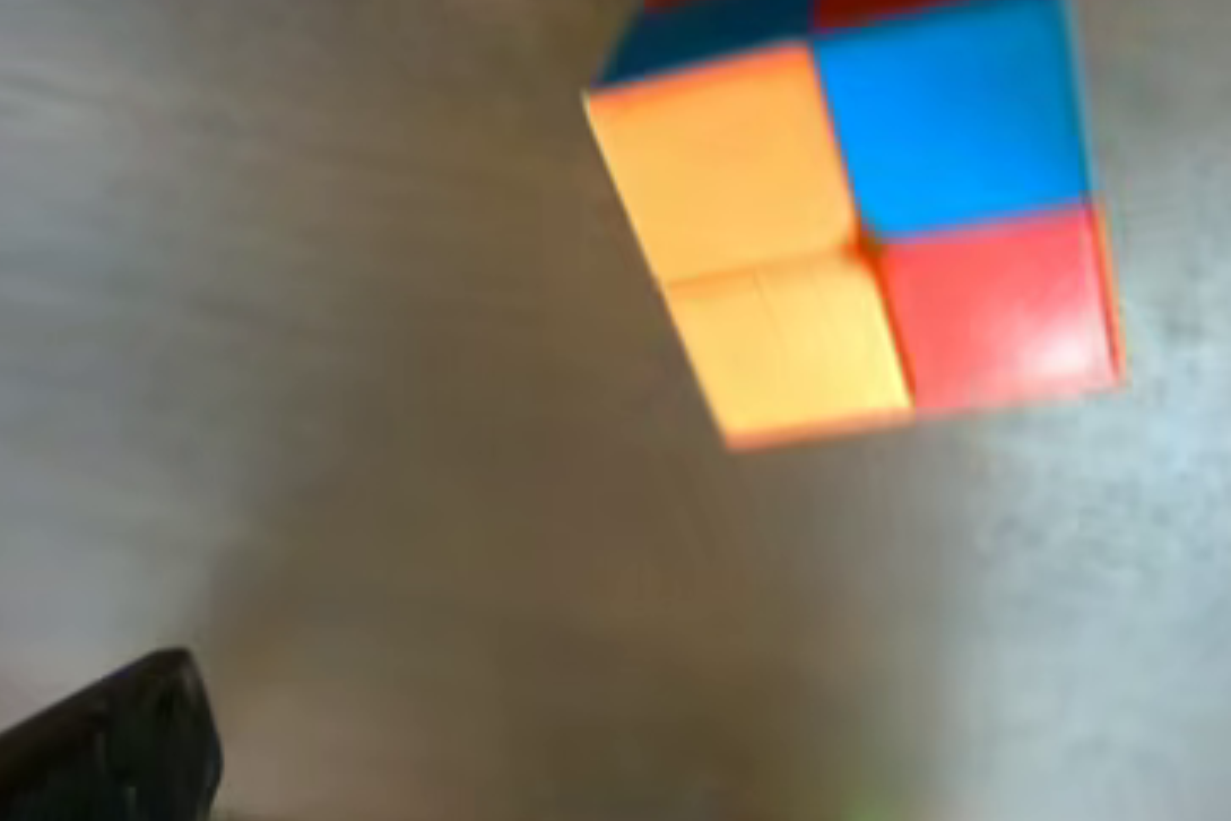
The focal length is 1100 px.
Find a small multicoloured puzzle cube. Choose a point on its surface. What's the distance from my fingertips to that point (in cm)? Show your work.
Where the fingertips would meet: at (740, 712), depth ≈ 9.5 cm
Small multicoloured puzzle cube: at (832, 103), depth ≈ 11.1 cm
Forward = object depth - fingertip depth = 11.1 - 9.5 = 1.6 cm
Right of the fingertips ≈ 0.9 cm
Down from the fingertips ≈ -5.5 cm
Total distance = √(forward² + right² + down²) = √(1.6² + 0.9² + (-5.5)²) = 5.8 cm
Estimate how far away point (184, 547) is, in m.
0.243
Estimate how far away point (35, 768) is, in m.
0.073
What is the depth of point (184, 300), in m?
0.202
